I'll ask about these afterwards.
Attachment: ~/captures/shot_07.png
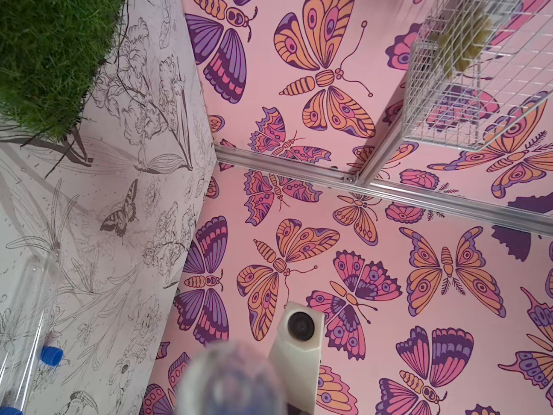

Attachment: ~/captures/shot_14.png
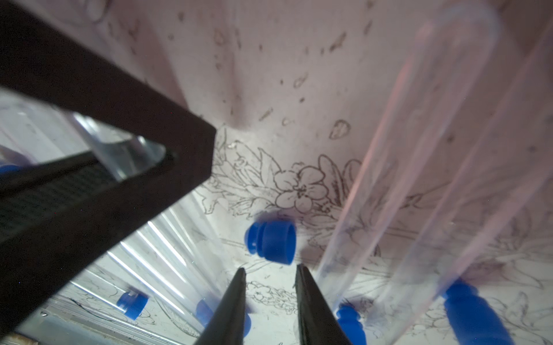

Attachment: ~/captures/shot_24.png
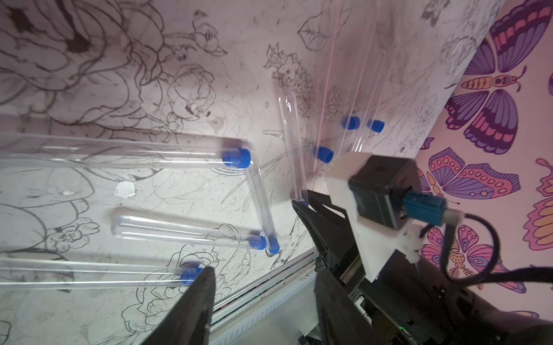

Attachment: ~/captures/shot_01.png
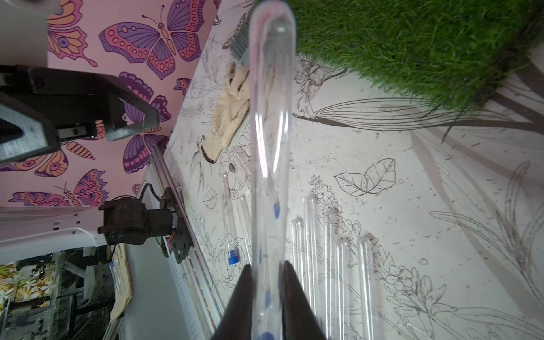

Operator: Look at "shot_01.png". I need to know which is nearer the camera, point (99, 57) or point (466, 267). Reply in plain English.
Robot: It's point (466, 267).
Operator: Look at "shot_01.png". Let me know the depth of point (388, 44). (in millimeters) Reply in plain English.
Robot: 191mm or so.
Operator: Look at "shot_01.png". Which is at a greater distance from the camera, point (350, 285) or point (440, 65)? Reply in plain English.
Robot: Point (350, 285) sits farther back.
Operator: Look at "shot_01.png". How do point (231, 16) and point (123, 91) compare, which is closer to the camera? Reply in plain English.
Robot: Point (123, 91), it seems.
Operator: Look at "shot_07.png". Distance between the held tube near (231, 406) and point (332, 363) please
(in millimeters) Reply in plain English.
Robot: The distance is about 689mm.
